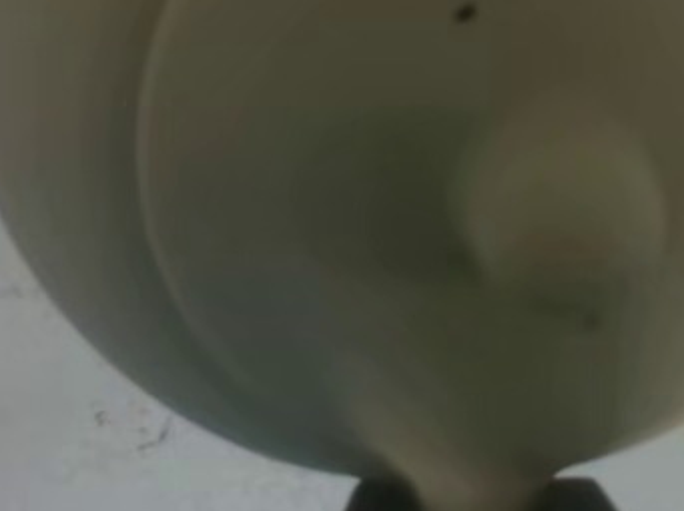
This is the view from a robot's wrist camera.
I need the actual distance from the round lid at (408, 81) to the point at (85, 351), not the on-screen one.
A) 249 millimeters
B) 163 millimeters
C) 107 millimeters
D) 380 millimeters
C) 107 millimeters
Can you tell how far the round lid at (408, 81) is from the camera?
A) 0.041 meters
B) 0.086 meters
B) 0.086 meters
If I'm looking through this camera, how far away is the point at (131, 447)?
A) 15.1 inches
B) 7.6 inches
B) 7.6 inches
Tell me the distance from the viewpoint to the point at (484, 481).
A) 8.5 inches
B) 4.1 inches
B) 4.1 inches
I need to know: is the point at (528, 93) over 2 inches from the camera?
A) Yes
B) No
A) Yes
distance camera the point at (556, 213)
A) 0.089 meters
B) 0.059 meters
A) 0.089 meters
